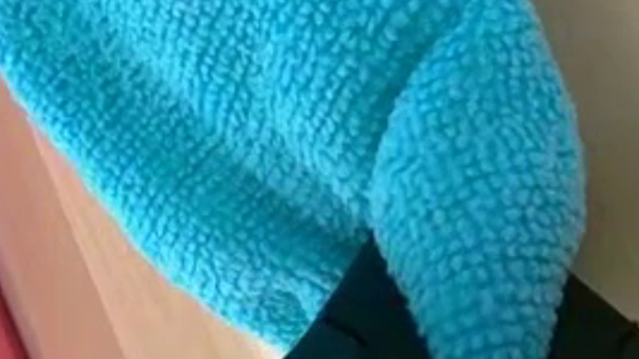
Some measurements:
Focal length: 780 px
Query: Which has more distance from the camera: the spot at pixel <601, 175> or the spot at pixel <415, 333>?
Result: the spot at pixel <601, 175>
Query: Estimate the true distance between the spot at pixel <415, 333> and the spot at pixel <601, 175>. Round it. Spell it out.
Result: two inches
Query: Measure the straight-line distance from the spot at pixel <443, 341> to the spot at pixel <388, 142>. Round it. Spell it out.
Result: one inch
